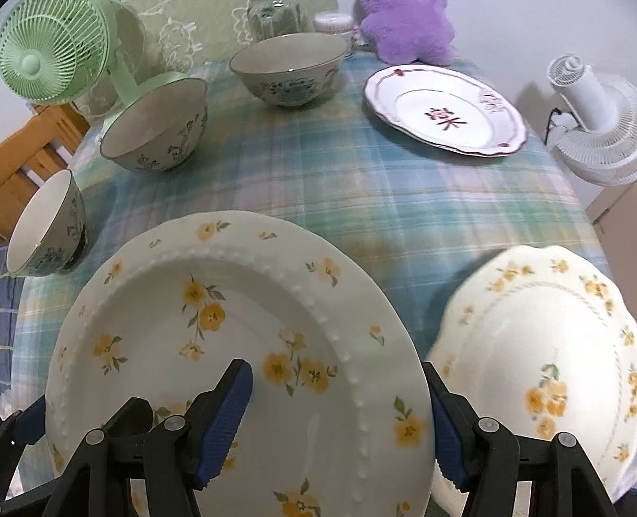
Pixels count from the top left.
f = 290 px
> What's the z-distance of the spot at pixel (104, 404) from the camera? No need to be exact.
116mm.
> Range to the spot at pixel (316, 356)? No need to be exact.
108mm.
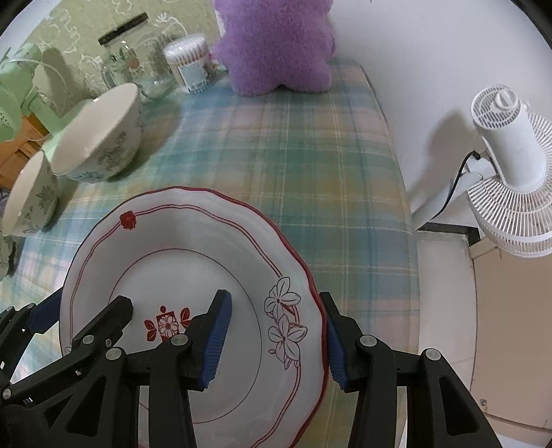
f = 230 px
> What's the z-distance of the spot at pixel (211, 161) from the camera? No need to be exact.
203mm.
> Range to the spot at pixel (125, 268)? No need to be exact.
130mm.
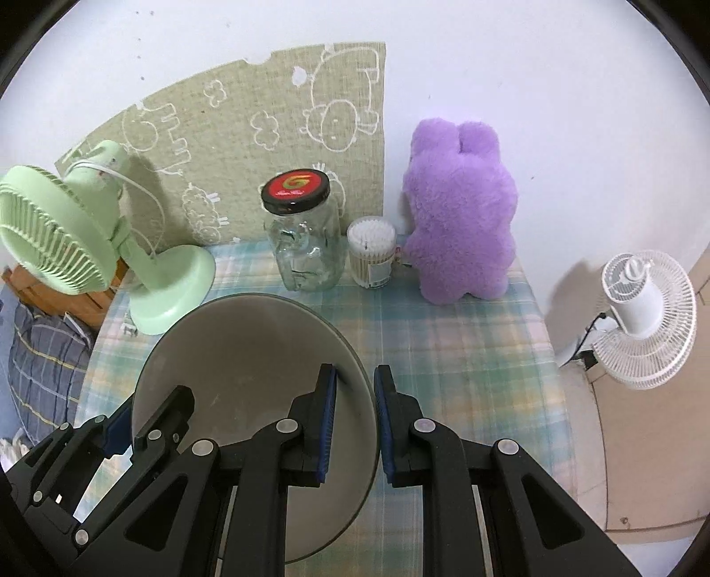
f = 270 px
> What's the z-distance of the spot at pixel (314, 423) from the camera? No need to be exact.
80mm.
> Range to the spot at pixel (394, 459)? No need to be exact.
69mm.
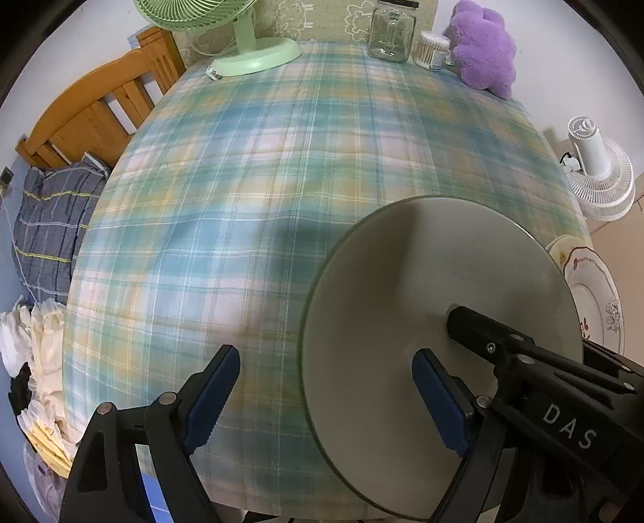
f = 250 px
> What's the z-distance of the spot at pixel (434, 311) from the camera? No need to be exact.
124mm.
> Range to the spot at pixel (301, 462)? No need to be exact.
143mm.
